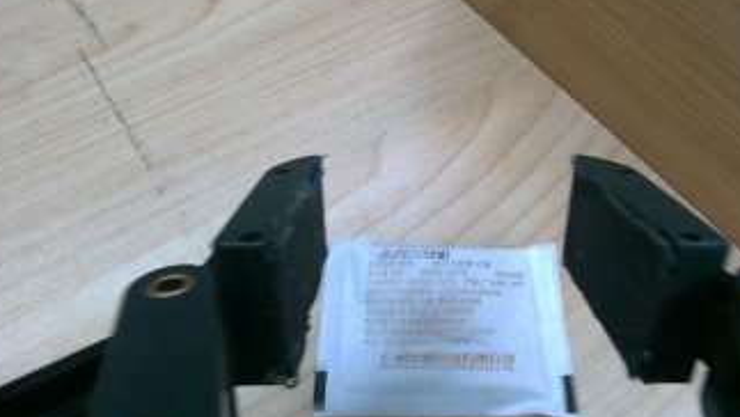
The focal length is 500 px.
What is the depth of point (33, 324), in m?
0.13
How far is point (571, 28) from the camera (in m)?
0.17
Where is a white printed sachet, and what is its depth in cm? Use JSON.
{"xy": [441, 331], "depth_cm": 13.3}
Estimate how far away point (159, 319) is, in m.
0.06
